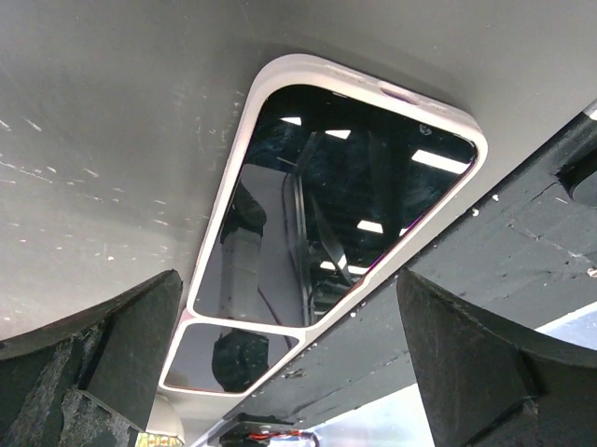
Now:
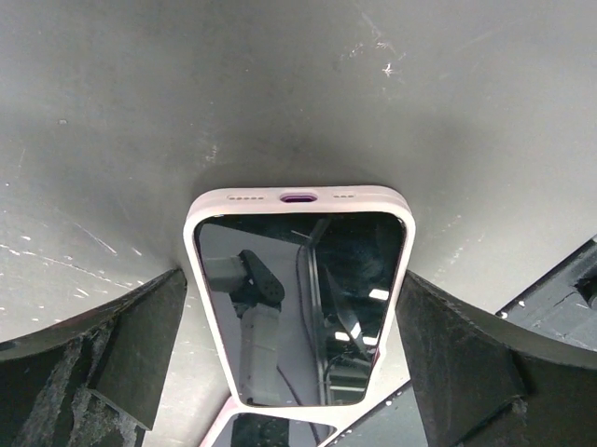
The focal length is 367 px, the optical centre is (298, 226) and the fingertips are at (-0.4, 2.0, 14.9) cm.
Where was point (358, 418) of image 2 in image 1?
[323, 331]
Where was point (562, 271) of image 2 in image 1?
[545, 155]
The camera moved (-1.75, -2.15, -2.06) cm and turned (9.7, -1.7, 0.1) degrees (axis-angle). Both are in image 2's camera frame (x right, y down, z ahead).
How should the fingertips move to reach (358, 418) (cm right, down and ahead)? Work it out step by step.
In image 1: (323, 331)
Lens distortion: small
Corrected for the turn = (323, 331) rotated by (-9.7, 1.7, -0.1) degrees = (336, 403)
Shift in x = 336 - 358 = -22 px
Pixels from centre = 336 - 298 = 38 px
Depth = (focal length * move right - pixels from centre * move ahead) / shift = (367 * (-1.75) - 38 * (-2.06)) / (-22) = (-642.25 - (-78.28)) / (-22) = -563.97 / (-22) = 25.6 cm
Right of the camera ~ 4.3 cm
Down from the camera ~ 13.6 cm
Offset = (right, down, depth) - fingertips = (4.3, 13.6, 25.6) - (-0.4, 2.0, 14.9) = (4.7, 11.6, 10.7) cm
Is that point where the fingertips would close? no
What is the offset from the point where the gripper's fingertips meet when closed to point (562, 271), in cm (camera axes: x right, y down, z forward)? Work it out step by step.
In image 1: (545, 155)
Lens distortion: small
Corrected for the turn = (545, 155) rotated by (-9.7, 1.7, -0.1) degrees = (556, 217)
Shift in y = 217 - 271 = -54 px
Pixels from centre = 217 - 226 = -9 px
Depth = (focal length * move down - pixels from centre * move ahead) / shift = (367 * (-2.15) - (-9) * (-2.06)) / (-54) = (-789.05 - 18.54) / (-54) = -807.59 / (-54) = 15.0 cm
Right of the camera ~ 11.0 cm
Down from the camera ~ 1.9 cm
Offset = (right, down, depth) - fingertips = (11.0, 1.9, 15.0) - (-0.4, 2.0, 14.9) = (11.4, -0.1, 0.1) cm
Is that point where the fingertips would close? no
